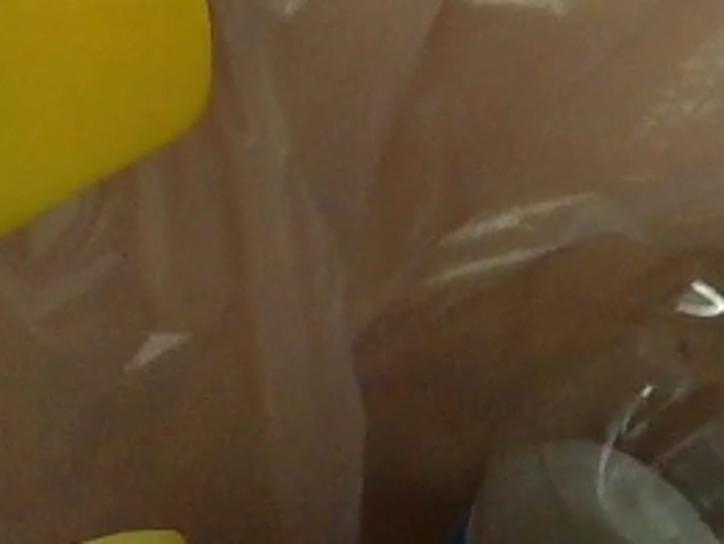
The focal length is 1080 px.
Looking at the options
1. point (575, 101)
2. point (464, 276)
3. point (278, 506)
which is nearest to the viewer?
point (575, 101)

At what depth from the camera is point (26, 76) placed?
0.093 meters

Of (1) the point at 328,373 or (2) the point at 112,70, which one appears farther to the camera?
(1) the point at 328,373

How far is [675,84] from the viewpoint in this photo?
0.463 ft

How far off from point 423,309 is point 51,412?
0.058 metres

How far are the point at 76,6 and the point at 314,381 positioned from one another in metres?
0.095

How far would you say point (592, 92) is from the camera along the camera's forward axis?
144 mm

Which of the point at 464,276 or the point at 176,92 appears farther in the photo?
the point at 464,276

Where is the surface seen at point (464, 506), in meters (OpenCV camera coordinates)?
(0.020, 0.045, 0.213)

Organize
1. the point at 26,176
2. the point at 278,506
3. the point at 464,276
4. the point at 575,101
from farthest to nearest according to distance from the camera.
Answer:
the point at 278,506, the point at 464,276, the point at 575,101, the point at 26,176

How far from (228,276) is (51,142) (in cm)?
6.3

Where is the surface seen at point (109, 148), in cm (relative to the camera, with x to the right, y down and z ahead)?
(-2.3, -1.2, 10.4)

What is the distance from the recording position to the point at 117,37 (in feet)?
0.334

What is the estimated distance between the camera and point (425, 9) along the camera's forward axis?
13.5 centimetres

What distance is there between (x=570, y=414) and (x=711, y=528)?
0.087 feet

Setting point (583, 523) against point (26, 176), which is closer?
point (26, 176)

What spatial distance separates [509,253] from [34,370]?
69 millimetres

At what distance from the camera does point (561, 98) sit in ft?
0.477

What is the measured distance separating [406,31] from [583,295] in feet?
0.183

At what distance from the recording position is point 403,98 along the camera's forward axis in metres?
0.145

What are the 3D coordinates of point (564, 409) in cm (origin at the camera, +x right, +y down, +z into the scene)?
(3.1, 2.1, 16.7)

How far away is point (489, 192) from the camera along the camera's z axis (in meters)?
0.160

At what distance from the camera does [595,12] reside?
0.442ft
